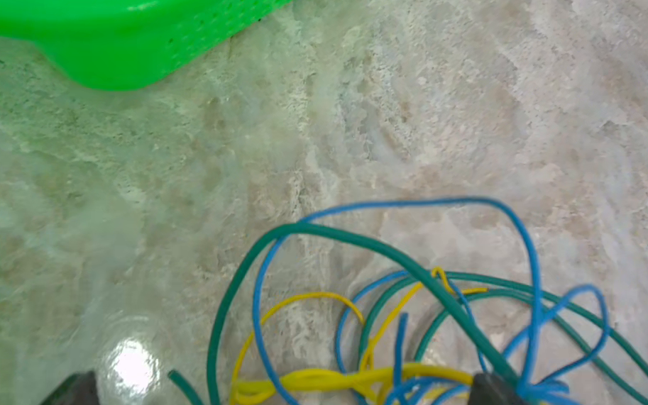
**Guess how far the point at <448, 340> is from the lens.**
21.3cm.

**What's the depth of the point at <250, 401> in this frame?**
18.7cm.

**Please report the distance between the lens and the point at <569, 145>.**
26.3cm.

**Can you tell how far the point at <317, 121> is from the camera?**
23.0cm.

**Can you estimate how far the point at <439, 349> is from the point at <250, 401>?**
7.9cm.

**what is distance of the point at <141, 298> to the camera**
18.7cm.

**Next, the distance between the point at <569, 145> and the point at <448, 340>.**
12.4cm.

**For this image, determine the depth of the point at <439, 349>.**
21.1cm.

